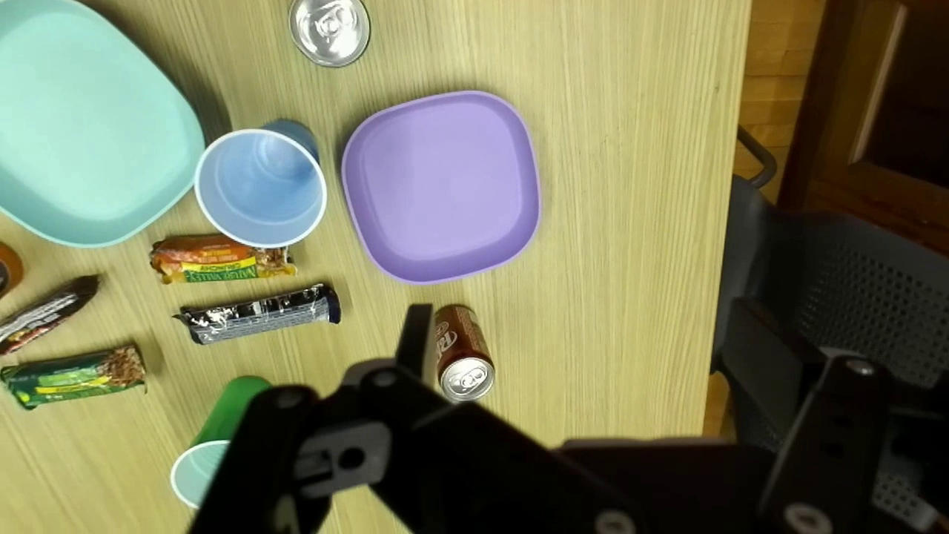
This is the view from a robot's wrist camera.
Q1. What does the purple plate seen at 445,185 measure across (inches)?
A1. 7.4 in

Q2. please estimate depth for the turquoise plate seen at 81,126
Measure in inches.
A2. 18.4 in

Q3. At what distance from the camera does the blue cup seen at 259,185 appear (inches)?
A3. 18.6 in

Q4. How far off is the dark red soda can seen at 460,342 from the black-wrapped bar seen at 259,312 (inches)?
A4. 8.2 in

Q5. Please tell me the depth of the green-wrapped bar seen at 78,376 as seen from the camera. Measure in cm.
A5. 54.2 cm

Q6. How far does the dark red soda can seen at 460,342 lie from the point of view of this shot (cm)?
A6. 55.4 cm

